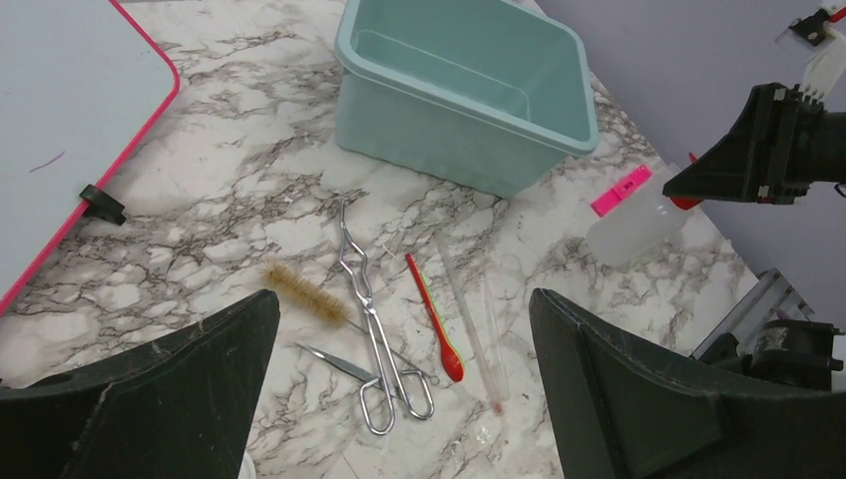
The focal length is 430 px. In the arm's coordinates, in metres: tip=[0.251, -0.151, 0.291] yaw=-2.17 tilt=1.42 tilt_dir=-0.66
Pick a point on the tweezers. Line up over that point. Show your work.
Tweezers: pixel (334, 361)
Spot straight below the gripper: (301, 419)
Gap right in the picture ~ 0.021 m
Gap up in the picture ~ 0.051 m
Picture right, in the arm's axes = (cos(yaw), sin(yaw)) = (cos(-2.17), sin(-2.17)) = (-0.564, -0.826)
Picture up, in the arm's axes = (-sin(yaw), cos(yaw)) = (0.826, -0.564)
Move = gap right * picture right + gap up * picture up = 0.021 * (-0.564, -0.826) + 0.051 * (0.826, -0.564) = (0.030, -0.046) m
Target = tip + move = (0.251, -0.151) + (0.030, -0.046) = (0.281, -0.197) m
Distance to move = sqrt(0.030**2 + (-0.046)**2) = 0.055 m
Lined up already (within 0.02 m)? 0.055 >= 0.02, so no
